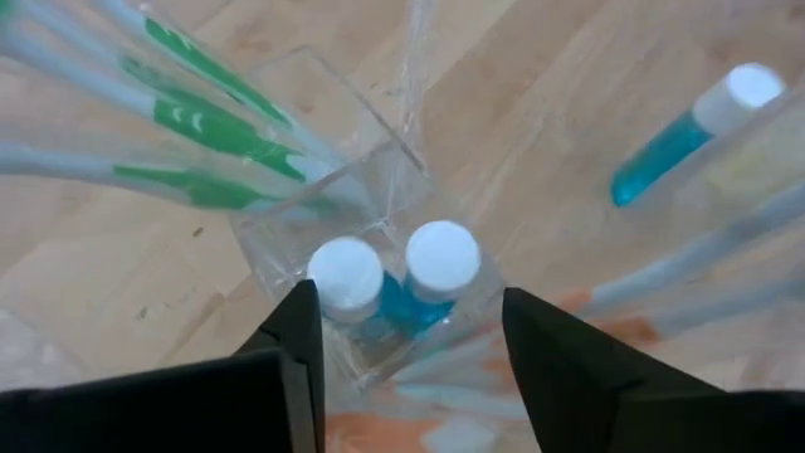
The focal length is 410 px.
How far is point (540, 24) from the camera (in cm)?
28.3
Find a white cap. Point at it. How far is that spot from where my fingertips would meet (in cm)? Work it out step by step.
Where the fingertips would meet: pixel (443, 301), depth ≈ 11.0 cm
White cap: pixel (750, 87), depth ≈ 16.4 cm
Forward = object depth − fingertip depth = 16.4 − 11.0 = 5.4 cm
Right of the fingertips ≈ 13.0 cm
Down from the fingertips ≈ -7.7 cm
Distance = √(forward² + right² + down²) = √(5.4² + 13.0² + (-7.7)²) = 16.0 cm
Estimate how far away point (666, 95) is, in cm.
27.2
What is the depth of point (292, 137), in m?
0.24
